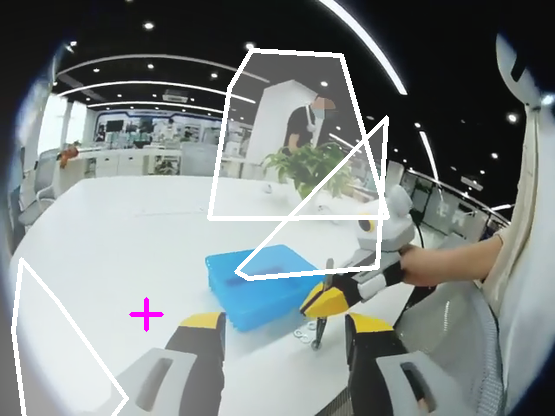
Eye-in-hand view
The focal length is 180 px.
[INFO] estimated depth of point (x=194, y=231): 41 centimeters
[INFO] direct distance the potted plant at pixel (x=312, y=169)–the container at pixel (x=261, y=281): 50 centimeters
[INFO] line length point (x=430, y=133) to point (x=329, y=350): 452 centimeters
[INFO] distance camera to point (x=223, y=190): 84 centimeters
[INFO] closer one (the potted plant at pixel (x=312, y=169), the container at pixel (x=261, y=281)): the container
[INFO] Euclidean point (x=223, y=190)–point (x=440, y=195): 563 centimeters
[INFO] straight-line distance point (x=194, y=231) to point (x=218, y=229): 7 centimeters
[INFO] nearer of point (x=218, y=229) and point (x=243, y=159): point (x=218, y=229)
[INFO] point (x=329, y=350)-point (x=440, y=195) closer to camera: point (x=329, y=350)
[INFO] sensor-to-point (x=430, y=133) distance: 271 centimeters
